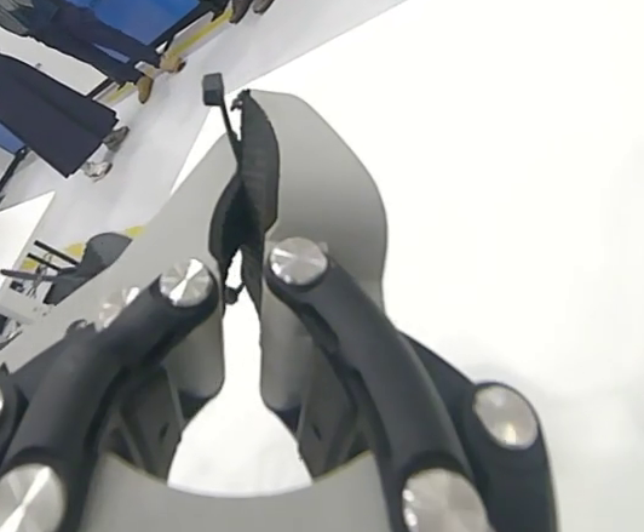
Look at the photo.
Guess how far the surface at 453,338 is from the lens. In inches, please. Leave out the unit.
12.1
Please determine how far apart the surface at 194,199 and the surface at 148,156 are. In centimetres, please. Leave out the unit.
281.7
